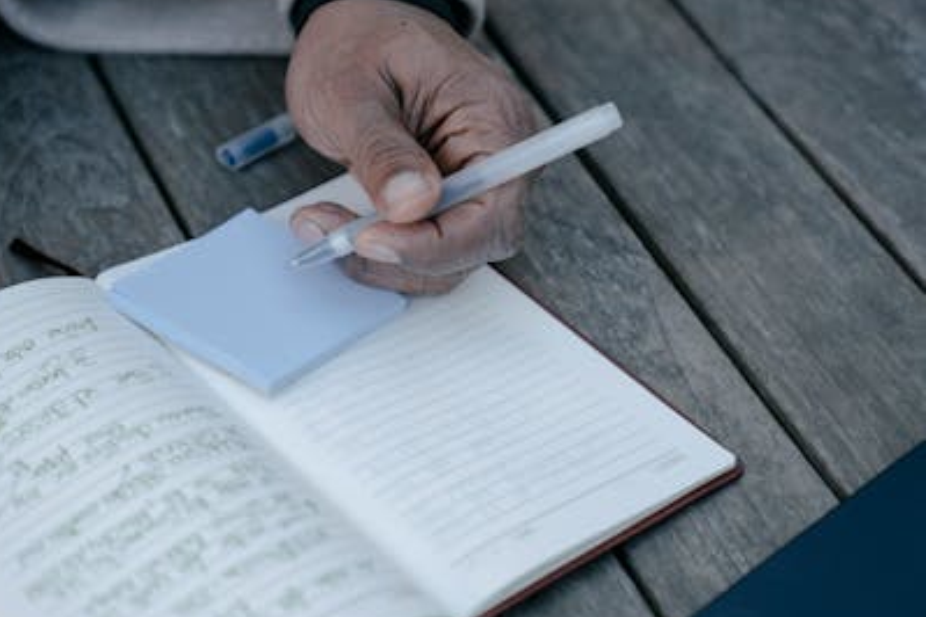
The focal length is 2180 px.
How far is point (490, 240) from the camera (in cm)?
75.7
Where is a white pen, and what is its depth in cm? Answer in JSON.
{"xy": [486, 175], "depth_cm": 74.5}
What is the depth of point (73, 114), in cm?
86.7
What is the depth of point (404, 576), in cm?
68.1
